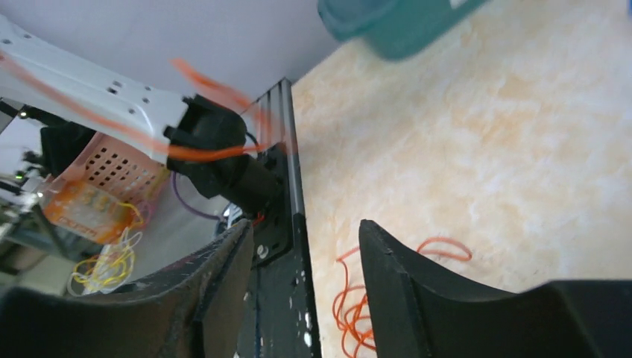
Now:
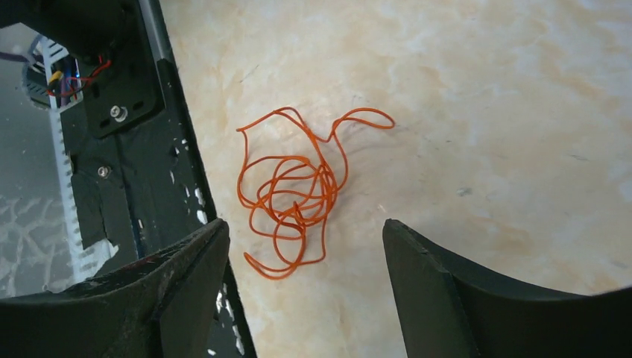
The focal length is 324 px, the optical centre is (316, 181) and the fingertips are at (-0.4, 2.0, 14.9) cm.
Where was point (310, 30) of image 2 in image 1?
[402, 183]
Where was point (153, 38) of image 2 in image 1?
[293, 198]
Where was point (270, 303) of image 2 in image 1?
out of view
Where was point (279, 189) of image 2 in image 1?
[364, 315]
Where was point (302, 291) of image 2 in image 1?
out of view
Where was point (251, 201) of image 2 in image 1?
[343, 323]
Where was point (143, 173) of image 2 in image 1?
[271, 298]
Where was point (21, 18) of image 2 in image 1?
[219, 191]
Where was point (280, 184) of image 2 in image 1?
[364, 309]
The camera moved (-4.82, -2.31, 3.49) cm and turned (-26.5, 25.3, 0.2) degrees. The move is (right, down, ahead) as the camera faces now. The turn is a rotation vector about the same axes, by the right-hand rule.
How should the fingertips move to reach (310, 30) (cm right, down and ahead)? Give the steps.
In image 1: (402, 183)
Lens distortion: small
With the camera's turn undone = (402, 183) rotated by (26.5, -25.3, -0.2) degrees = (255, 21)
Disparity in x = 255 - 310 = -55 px
Pixels from centre = 255 - 316 = -61 px
Depth = (focal length * move right - pixels from centre * move ahead) / disparity = (324 * (-4.82) - (-61) * 3.49) / (-55) = (-1561.68 - (-212.89)) / (-55) = -1348.79 / (-55) = 24.5 cm
Right of the camera = (x - centre x) * depth / focal length = (310 - 316) * 24.5 / 324 = -0.5 cm
Down from the camera = (y - centre y) * depth / focal length = (30 - 181) * 24.5 / 324 = -11.4 cm
From the fingertips = (right, down, depth) - fingertips = (-0.5, -11.4, 24.5) - (-0.4, 2.0, 14.9) = (-0.1, -13.4, 9.6) cm
Between the fingers? no
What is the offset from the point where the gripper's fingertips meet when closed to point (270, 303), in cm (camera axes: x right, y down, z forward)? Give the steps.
In image 1: out of view, so can't triangulate
Depth ≈ 21.9 cm
Right of the camera = (x - centre x) * depth / focal length = (270 - 316) * 21.9 / 324 = -3.1 cm
Down from the camera = (y - centre y) * depth / focal length = (303 - 181) * 21.9 / 324 = 8.2 cm
From the fingertips = (right, down, depth) - fingertips = (-3.1, 8.2, 21.9) - (-0.4, 2.0, 14.9) = (-2.7, 6.2, 7.0) cm
Between the fingers? no
